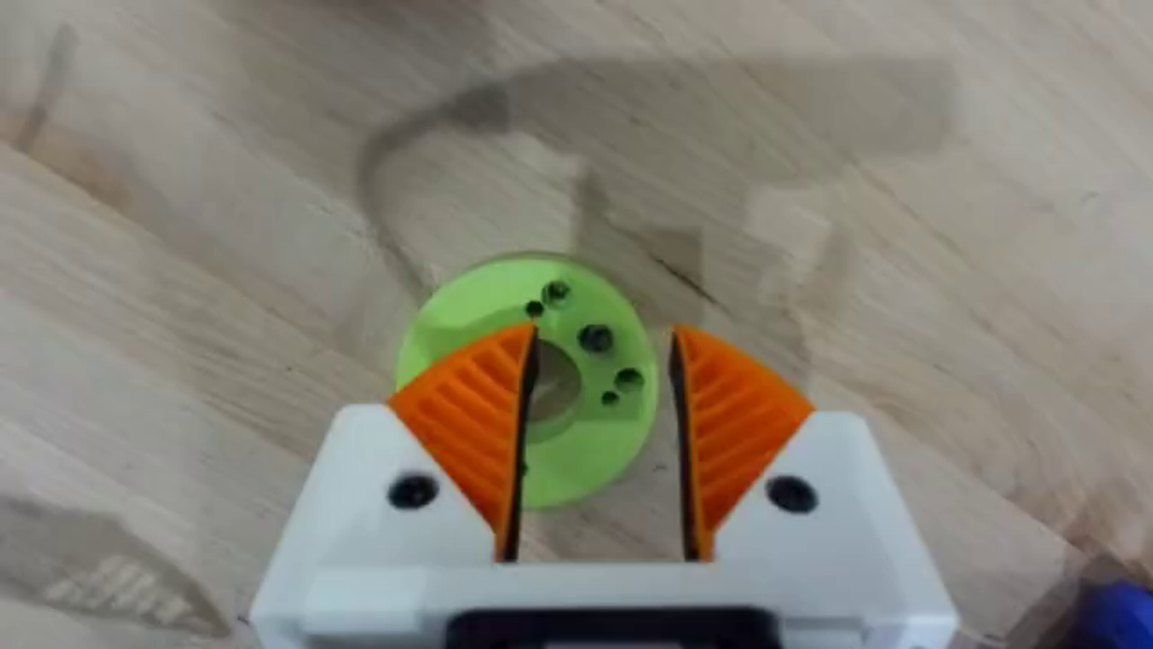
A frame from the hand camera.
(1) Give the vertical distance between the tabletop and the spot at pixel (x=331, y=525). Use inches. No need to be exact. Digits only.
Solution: 6
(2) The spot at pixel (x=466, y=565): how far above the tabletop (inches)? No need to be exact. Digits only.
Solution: 6
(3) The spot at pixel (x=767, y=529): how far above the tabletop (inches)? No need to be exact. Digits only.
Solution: 6
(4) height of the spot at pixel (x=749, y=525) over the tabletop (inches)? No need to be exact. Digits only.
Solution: 6
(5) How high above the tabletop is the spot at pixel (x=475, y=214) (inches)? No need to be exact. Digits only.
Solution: 0
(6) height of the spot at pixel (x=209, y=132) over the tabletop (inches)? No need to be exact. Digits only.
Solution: 0
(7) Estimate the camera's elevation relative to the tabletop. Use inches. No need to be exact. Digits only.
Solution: 9
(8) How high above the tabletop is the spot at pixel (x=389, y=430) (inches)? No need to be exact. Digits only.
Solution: 5
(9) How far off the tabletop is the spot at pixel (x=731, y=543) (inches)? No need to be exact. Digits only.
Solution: 6
